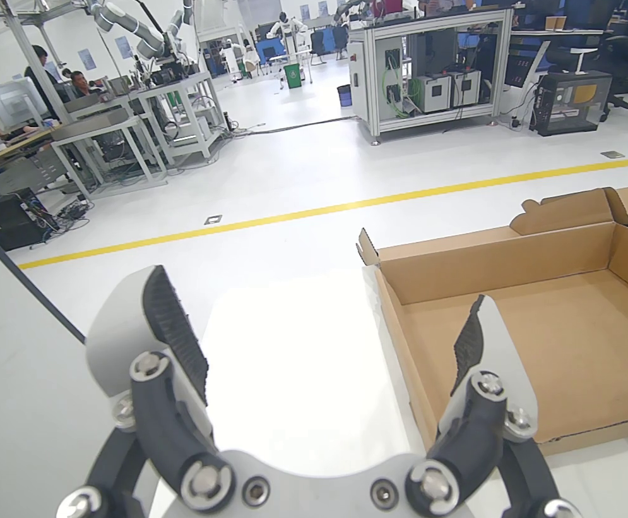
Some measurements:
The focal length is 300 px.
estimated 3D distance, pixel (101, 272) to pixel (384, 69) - 283.1 cm.
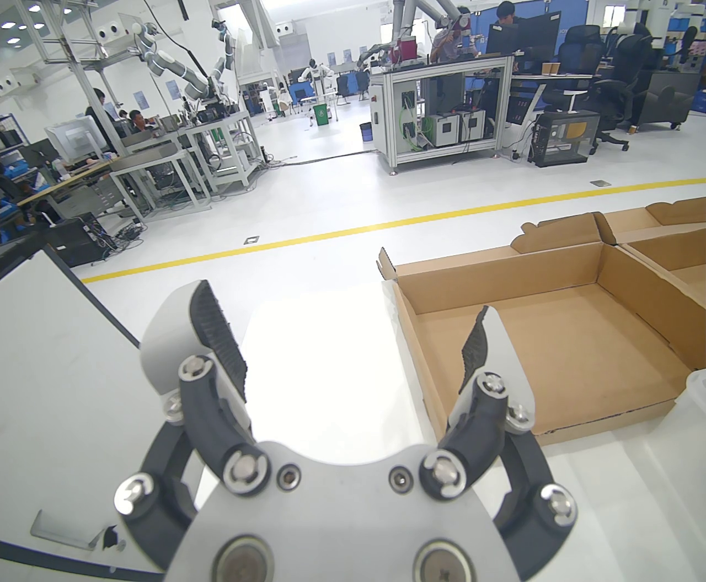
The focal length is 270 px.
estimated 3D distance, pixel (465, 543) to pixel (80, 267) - 374.4 cm.
